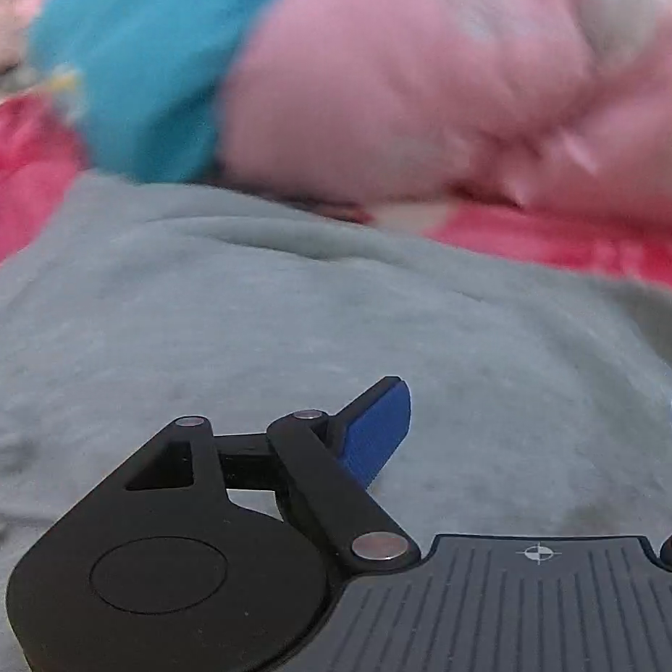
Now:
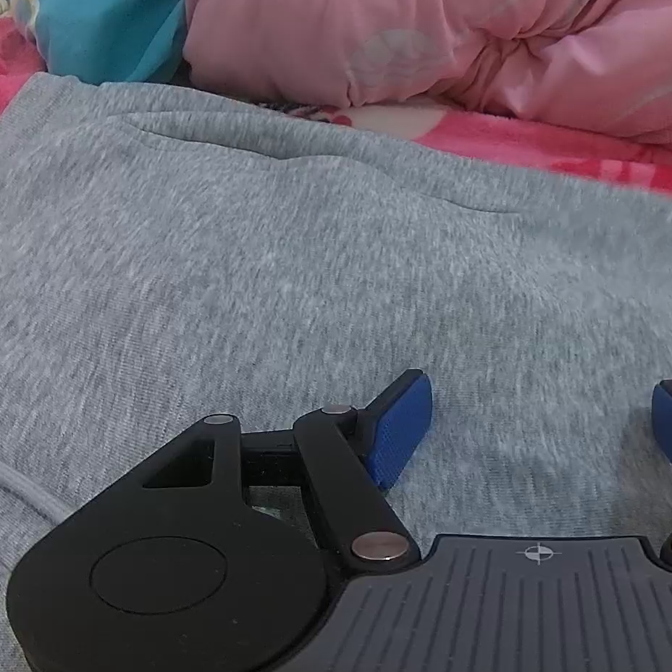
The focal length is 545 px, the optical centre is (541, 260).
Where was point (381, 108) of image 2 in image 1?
[398, 204]
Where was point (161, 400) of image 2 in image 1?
hidden
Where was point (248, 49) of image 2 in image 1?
[277, 156]
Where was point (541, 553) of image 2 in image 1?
on the gripper
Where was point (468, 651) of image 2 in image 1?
on the gripper
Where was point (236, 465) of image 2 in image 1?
on the gripper
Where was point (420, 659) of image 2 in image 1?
on the gripper
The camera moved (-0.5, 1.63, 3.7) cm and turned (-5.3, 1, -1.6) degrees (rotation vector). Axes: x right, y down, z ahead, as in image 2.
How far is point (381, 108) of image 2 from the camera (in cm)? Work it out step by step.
Match in image 1: (398, 204)
Lens distortion: too large to triangulate
Depth ≈ 27.3 cm
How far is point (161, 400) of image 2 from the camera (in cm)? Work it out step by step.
Match in image 1: hidden, so can't triangulate
Depth ≈ 10.7 cm
